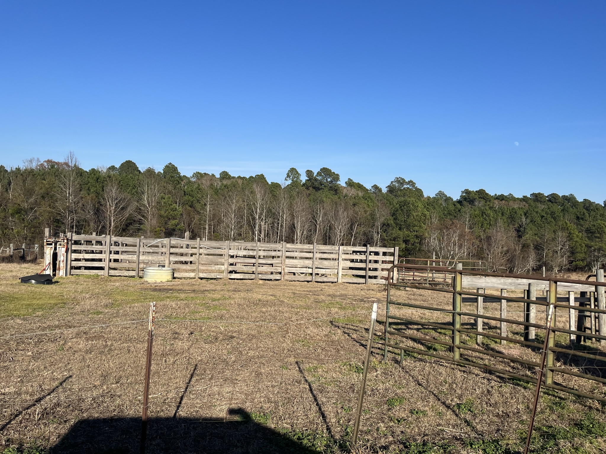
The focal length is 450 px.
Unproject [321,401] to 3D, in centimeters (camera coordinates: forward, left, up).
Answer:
(559, -23, -217)

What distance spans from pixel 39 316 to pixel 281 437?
830 cm

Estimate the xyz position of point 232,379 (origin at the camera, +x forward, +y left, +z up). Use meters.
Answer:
(6.34, 0.99, -2.15)

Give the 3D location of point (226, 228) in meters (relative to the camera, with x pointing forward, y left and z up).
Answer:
(54.91, 9.31, -0.20)

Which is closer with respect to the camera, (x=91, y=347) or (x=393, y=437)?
(x=393, y=437)

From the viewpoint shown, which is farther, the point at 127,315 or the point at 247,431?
the point at 127,315

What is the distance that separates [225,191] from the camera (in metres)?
58.6

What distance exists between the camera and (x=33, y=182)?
40844 mm

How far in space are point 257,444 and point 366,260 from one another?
1767 centimetres

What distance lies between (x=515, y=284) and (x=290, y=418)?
592 centimetres

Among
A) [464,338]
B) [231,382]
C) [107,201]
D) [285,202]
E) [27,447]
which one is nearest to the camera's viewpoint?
[27,447]

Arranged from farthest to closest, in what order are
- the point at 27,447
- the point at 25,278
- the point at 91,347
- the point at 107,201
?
the point at 107,201 > the point at 25,278 > the point at 91,347 > the point at 27,447

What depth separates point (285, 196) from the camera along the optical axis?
57.6m

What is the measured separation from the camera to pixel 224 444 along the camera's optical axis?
443 cm

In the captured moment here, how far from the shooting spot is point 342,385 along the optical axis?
6230 mm

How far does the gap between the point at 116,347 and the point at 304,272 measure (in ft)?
46.6

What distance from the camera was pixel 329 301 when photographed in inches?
588

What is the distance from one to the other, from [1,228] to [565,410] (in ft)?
127

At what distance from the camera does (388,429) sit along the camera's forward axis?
4.83m

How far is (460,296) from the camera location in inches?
286

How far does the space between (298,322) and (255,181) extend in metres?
59.1

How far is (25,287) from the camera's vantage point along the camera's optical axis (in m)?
15.1
